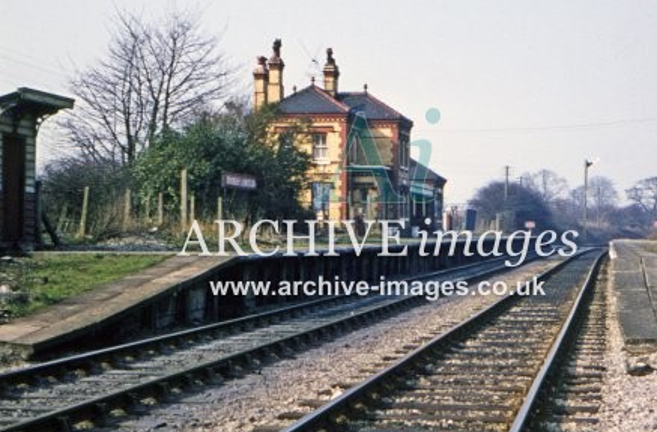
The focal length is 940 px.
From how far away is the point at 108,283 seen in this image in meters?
15.0

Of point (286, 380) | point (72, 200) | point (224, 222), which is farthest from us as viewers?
point (72, 200)

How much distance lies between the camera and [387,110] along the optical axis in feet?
169

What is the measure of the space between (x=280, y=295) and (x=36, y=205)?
574 centimetres

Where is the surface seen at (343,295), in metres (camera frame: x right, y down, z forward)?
(0.33, 1.71, 20.18)

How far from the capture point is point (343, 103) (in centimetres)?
4964

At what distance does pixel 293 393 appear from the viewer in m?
8.65

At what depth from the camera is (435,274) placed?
95.6 feet

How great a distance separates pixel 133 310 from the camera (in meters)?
12.9

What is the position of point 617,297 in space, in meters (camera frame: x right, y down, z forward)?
(5.61, 1.58, 18.00)

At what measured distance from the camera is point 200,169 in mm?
28692

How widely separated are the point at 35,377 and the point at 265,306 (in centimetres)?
968

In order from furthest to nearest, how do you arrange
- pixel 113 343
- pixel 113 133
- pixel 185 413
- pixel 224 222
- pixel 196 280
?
pixel 113 133 → pixel 224 222 → pixel 196 280 → pixel 113 343 → pixel 185 413

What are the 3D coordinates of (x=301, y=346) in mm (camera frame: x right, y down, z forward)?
(-343, 1668, 12012)

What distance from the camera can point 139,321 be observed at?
1385 cm

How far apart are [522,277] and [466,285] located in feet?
12.6

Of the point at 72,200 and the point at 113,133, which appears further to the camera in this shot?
the point at 113,133

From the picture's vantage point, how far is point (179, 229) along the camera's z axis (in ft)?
86.1

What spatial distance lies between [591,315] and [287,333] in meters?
5.84

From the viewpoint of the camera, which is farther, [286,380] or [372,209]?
[372,209]

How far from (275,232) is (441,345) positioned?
19017mm

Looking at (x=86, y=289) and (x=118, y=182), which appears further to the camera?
(x=118, y=182)

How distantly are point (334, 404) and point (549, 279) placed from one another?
20.2 metres
